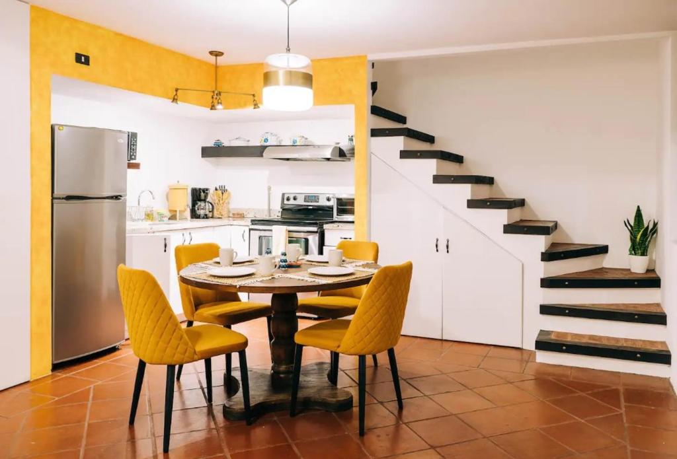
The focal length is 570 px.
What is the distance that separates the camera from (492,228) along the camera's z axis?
486 centimetres

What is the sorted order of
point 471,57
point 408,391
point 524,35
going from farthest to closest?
point 471,57 → point 524,35 → point 408,391

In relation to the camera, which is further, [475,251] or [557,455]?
[475,251]

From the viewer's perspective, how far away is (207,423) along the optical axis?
317 cm

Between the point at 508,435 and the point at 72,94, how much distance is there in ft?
14.3

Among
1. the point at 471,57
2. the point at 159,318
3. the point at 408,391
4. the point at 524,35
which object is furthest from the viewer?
the point at 471,57

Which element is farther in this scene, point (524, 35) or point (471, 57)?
point (471, 57)

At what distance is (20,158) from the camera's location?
3830 millimetres

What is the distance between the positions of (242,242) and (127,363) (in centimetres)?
217

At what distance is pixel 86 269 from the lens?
431 cm

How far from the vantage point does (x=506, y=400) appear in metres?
3.58

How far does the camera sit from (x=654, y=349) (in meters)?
4.08

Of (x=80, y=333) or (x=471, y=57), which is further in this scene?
(x=471, y=57)

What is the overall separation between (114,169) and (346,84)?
2.18m

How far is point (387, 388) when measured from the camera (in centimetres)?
375

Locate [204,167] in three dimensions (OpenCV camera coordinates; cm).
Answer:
(-159, -74, 679)

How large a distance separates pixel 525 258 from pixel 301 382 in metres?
2.22

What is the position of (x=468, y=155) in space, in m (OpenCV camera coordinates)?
(1.32, -0.75, 5.81)

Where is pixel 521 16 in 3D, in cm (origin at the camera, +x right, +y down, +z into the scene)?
(130, -151, 407)

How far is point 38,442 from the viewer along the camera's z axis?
2939mm

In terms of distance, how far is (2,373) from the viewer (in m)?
3.72

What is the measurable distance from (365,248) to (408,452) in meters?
1.70

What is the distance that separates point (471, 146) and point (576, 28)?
1.66m
